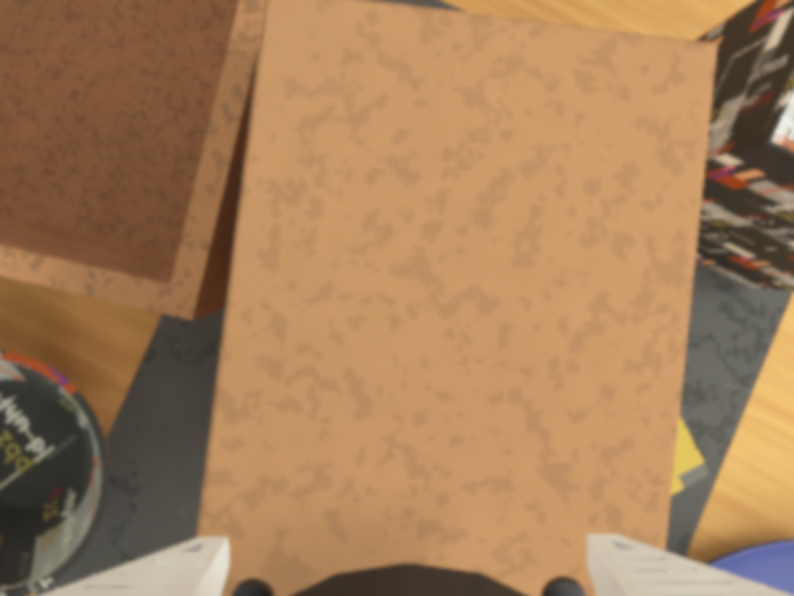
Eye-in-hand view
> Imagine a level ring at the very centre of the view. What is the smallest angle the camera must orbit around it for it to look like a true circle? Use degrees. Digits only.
3
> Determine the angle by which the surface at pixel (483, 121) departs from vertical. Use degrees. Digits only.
90
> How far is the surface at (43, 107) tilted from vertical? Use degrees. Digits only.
90
